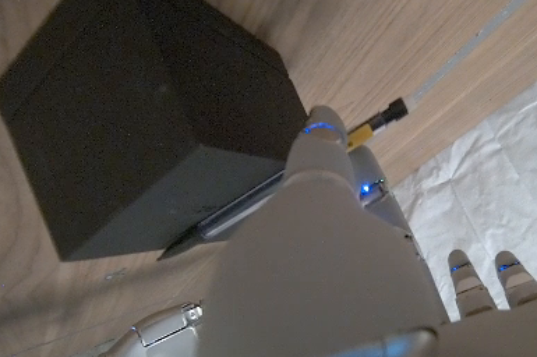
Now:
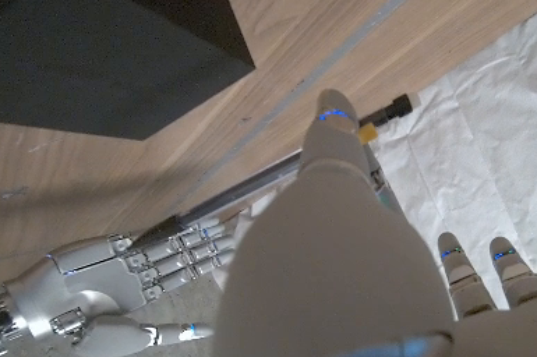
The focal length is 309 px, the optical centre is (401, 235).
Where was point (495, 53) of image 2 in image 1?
[536, 94]
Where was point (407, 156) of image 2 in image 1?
[452, 200]
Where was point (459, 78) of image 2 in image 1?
[500, 121]
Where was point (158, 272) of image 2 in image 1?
hidden
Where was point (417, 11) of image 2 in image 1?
[462, 74]
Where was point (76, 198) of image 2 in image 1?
[159, 271]
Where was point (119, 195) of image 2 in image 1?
[193, 263]
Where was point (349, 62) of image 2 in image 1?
[397, 126]
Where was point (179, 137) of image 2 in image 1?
hidden
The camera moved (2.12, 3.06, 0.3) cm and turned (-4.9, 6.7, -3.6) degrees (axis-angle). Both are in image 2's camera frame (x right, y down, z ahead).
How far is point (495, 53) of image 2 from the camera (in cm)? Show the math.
In image 1: (536, 94)
Lens distortion: small, but non-square pixels can throw off triangulation
Depth by eye ≈ 50.3 cm
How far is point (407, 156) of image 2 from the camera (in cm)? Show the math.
In image 1: (452, 200)
Lens distortion: small, but non-square pixels can throw off triangulation
Depth by eye ≈ 61.3 cm
